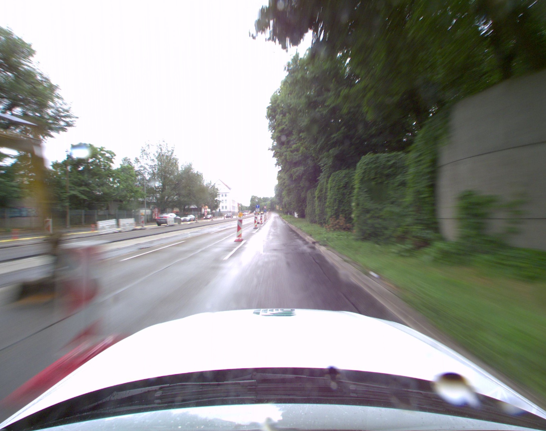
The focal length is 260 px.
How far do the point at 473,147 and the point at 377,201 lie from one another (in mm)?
6802

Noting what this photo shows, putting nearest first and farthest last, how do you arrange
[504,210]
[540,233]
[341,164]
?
[540,233] < [504,210] < [341,164]

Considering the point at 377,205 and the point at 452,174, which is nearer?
the point at 452,174

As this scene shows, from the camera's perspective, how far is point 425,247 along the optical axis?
660cm

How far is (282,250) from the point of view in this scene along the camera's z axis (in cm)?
1049

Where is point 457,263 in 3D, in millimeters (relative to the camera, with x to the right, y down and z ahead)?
(4163, 1077, 5885)

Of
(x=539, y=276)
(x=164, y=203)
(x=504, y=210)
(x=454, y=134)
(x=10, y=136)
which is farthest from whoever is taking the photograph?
(x=164, y=203)

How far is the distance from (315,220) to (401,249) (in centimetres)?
2104

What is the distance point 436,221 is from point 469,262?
2.34m

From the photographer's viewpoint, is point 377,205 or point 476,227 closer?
point 476,227

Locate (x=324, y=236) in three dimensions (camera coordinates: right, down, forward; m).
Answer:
(2.62, 1.04, 13.20)

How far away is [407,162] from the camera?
8.82 m

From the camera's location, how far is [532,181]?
17.5 ft

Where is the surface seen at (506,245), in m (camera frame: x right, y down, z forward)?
(5.07, 0.65, 5.66)

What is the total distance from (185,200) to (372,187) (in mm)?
56302

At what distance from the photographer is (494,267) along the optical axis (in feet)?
17.4

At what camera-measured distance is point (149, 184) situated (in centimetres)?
5650

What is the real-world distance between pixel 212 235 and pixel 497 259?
50.2ft

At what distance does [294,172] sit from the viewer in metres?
29.9

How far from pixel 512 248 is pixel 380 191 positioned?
780 cm

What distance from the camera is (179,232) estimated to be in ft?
71.7

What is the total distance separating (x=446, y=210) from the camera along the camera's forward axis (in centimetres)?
727

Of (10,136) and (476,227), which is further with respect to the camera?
(476,227)
